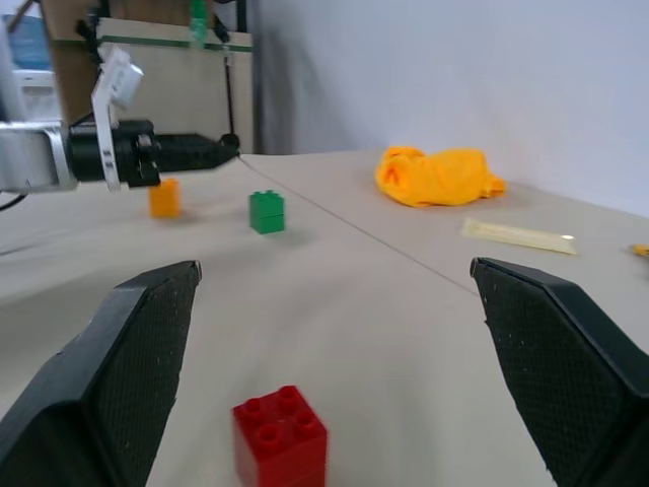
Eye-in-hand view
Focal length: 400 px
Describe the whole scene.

Two dark gripper jaws frame a light-coloured table with toy blocks spread across it, one of them close to the camera between the jaws. A bundled cloth and a pale flat strip lie towards the right, near a plain wall. Another robot arm reaches in from the left, with some boards or boxes behind it.

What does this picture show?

A gripper's view of a pale tabletop with a few toy blocks, a bundled cloth and part of another robot arm.

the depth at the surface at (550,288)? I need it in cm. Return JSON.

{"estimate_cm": 7.4}

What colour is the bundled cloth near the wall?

Yellow-orange

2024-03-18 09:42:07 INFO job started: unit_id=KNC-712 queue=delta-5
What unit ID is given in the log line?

KNC-712

